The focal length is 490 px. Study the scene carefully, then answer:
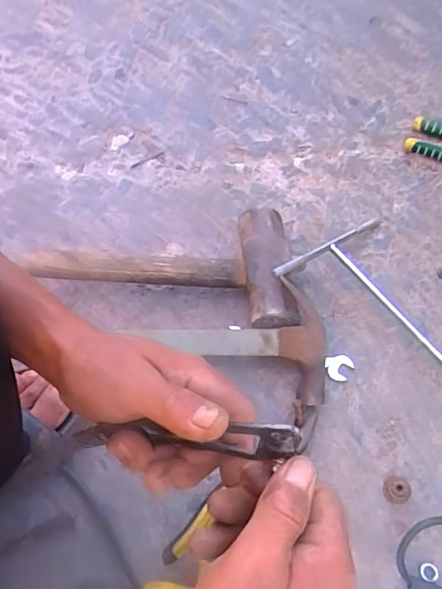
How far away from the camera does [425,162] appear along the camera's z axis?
25.14 inches

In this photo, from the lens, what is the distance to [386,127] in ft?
2.211

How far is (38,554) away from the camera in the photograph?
17.65 inches

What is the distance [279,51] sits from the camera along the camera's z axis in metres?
0.765

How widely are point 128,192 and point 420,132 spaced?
38.9 cm

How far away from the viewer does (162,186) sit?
0.666 metres

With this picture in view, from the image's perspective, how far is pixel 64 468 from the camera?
476mm

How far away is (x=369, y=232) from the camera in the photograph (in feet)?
1.949

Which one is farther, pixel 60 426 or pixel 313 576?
pixel 60 426

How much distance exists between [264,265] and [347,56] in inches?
16.36

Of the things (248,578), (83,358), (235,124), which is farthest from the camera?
(235,124)

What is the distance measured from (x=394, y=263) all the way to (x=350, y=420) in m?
0.200

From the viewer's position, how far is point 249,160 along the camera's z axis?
0.670 m

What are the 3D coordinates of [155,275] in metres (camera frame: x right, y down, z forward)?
(-0.071, -0.019, 0.542)

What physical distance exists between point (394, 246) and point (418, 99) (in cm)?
24.5

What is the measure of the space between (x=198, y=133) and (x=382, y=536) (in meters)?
0.550

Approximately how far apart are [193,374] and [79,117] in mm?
563

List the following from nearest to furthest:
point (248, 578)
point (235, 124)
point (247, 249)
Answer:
point (248, 578) < point (247, 249) < point (235, 124)

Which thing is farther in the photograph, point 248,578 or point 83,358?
point 83,358

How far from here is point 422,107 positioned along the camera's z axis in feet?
2.273

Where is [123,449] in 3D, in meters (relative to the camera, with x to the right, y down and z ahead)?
(-0.061, 0.097, 0.297)

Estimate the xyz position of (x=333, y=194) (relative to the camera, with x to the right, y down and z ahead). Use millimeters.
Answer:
(142, -123, 629)

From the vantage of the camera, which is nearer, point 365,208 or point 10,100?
point 365,208
